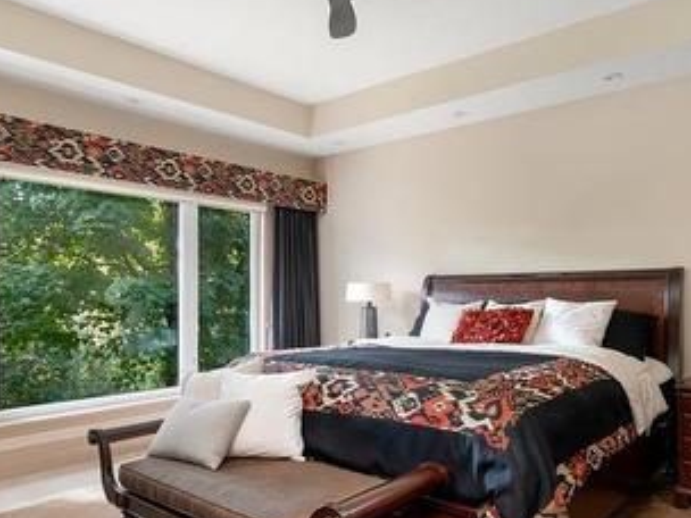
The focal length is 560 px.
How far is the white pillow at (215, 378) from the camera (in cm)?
252.0
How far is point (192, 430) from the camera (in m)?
2.198
